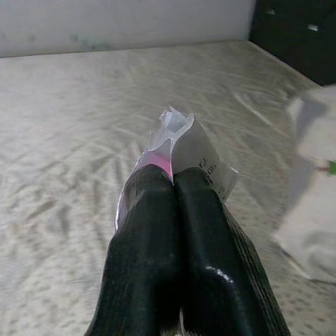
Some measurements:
1. What is the direct line distance between pixel x=139, y=62 and the crumpled wrapper near x=185, y=143?
Options: 1144 mm | 2100 mm
1144 mm
2. What's the range from the camera to pixel x=237, y=80?
Options: 1052 mm | 633 mm
1052 mm
3. For the log: distance between pixel x=223, y=170 and pixel x=131, y=57?
Options: 1181 mm | 795 mm
1181 mm
4. How much extra depth does pixel x=139, y=62 have over the crumpled wrapper near x=185, y=143?
Options: 1055 mm | 1773 mm | 628 mm
1055 mm
5. From the camera's point of view, is pixel x=129, y=70 or pixel x=223, y=170 farther away?
Options: pixel x=129, y=70 | pixel x=223, y=170
pixel x=129, y=70
6. Any idea how far pixel x=237, y=80 is from pixel x=83, y=322?
Options: 3657 mm | 1832 mm | 7300 mm | 918 mm
918 mm
7. What is the depth value of pixel x=1, y=141?
Options: 1269 mm | 732 mm
732 mm
